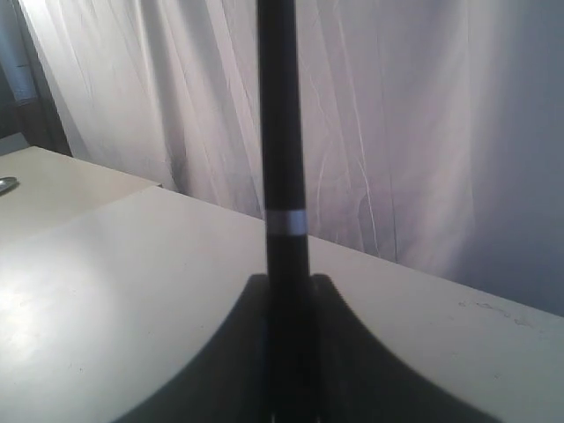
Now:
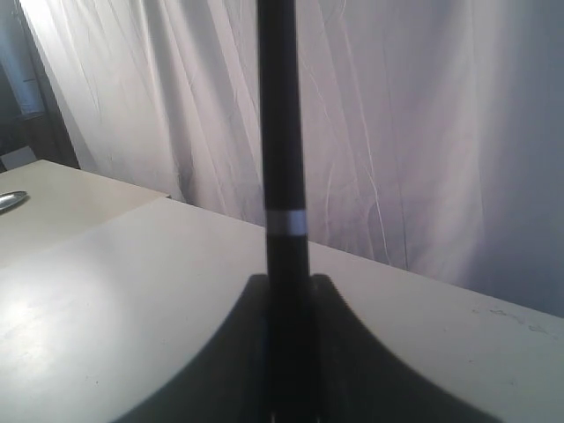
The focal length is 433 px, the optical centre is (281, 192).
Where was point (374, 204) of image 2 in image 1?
[365, 196]
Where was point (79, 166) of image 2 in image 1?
[71, 153]
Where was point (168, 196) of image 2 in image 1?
[160, 185]
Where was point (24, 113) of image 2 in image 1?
[17, 99]
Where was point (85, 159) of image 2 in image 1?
[77, 146]
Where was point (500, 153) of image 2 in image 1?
[492, 147]
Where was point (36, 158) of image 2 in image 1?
[28, 144]
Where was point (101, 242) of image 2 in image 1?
[91, 230]
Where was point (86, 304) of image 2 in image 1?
[73, 291]
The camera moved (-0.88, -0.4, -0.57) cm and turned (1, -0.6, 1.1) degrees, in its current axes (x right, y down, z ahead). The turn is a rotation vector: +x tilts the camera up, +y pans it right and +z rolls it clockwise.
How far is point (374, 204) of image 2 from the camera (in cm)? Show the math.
In image 1: (365, 196)
Lens distortion: small
With the camera's turn undone = (365, 196) rotated by (-1, 0.6, -1.1) degrees = (370, 202)
Parallax in x = 370 - 374 = -4 px, too small to triangulate
Estimated depth ≈ 83.7 cm
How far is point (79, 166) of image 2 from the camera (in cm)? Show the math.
In image 1: (71, 153)
Lens distortion: small
With the camera's turn undone = (71, 153) rotated by (-1, 0.6, -1.1) degrees = (76, 165)
Parallax in x = 76 - 79 = -3 px, too small to triangulate
Estimated depth ≈ 225.0 cm
